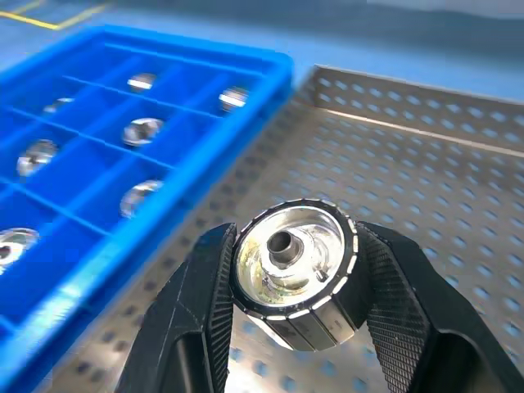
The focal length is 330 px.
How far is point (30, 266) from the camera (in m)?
0.185
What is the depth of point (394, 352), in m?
0.069
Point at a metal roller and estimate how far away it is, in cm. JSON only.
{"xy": [300, 286], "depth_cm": 7.7}
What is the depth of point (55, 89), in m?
0.327
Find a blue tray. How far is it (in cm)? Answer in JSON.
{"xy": [195, 75], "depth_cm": 31.7}
